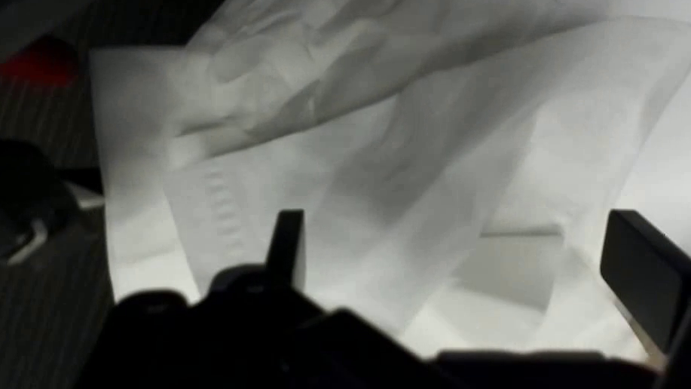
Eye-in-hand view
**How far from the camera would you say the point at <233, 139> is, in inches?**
around 9.3 inches

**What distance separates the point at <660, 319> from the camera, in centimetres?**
around 13.4 centimetres

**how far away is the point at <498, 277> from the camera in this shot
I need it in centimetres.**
around 23.8 centimetres

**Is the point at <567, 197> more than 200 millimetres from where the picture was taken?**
yep

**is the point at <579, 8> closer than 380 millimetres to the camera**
yep

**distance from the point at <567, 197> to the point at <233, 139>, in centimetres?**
around 14.5 centimetres

